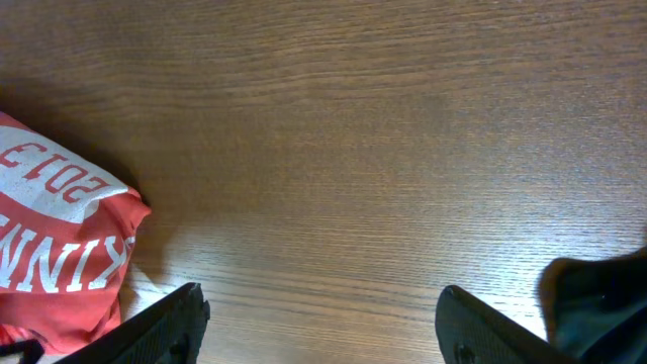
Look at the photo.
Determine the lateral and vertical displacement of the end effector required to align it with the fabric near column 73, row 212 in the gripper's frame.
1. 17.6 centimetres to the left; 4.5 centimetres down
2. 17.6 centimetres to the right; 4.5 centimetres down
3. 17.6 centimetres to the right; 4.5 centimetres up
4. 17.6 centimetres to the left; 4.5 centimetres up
1
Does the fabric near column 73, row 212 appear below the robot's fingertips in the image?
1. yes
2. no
2
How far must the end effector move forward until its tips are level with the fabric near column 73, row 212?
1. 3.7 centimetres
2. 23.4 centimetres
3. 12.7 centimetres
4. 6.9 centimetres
3
